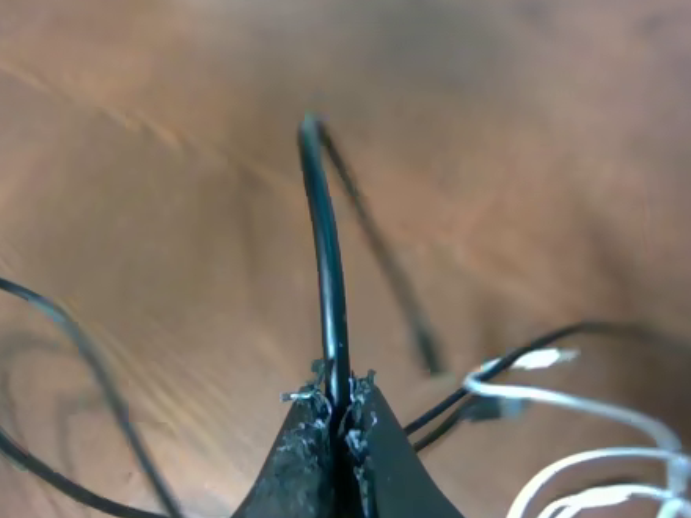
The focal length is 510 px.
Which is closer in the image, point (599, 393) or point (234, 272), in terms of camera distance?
point (599, 393)

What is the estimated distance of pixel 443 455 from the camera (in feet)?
0.929

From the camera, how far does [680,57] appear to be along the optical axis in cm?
37.0

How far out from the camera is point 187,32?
53.4 centimetres

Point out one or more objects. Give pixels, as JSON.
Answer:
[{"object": "white cable", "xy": [606, 454]}]

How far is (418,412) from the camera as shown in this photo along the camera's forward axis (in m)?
0.297

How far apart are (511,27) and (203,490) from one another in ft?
1.370

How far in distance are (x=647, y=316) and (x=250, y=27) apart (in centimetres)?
43.7

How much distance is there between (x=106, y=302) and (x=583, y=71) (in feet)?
1.326

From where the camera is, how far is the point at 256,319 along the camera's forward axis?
35.1cm

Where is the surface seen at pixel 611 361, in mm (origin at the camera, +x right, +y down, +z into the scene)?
(146, 57, 286)

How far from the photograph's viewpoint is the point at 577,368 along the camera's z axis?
11.35 inches

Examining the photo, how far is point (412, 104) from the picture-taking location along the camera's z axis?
410 mm

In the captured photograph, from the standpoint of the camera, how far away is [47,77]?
0.561m

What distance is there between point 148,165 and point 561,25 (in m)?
0.368

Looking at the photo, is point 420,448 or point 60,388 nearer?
point 420,448

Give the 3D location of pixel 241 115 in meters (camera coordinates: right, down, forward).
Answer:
(-0.094, -0.129, 0.452)

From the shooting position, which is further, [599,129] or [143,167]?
[143,167]
